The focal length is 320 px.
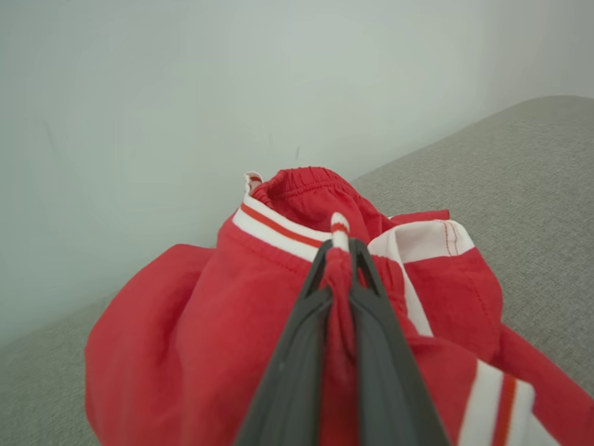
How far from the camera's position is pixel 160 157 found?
400 mm

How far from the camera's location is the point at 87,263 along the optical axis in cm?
41.7

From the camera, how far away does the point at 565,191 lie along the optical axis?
28.6 centimetres

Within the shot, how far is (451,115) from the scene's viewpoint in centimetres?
54.9

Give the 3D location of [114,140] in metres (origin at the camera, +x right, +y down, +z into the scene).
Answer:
(-0.204, -0.093, 0.375)

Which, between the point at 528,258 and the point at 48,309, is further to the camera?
the point at 48,309

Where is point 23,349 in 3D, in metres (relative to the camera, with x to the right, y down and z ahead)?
(-0.221, 0.102, 0.274)

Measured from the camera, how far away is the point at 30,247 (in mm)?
386

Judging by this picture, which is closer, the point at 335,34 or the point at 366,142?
the point at 335,34

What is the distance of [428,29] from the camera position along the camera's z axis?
1.522 feet

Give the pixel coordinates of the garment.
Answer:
(181, 343)

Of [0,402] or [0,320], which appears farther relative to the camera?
[0,320]

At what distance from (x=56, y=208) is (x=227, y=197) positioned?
19.0cm

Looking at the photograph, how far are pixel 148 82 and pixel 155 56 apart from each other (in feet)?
0.094

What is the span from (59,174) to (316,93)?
1.055 ft

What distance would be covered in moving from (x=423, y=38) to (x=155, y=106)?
40.2cm

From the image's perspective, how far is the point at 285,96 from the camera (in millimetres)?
426

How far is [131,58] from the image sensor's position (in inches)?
13.72
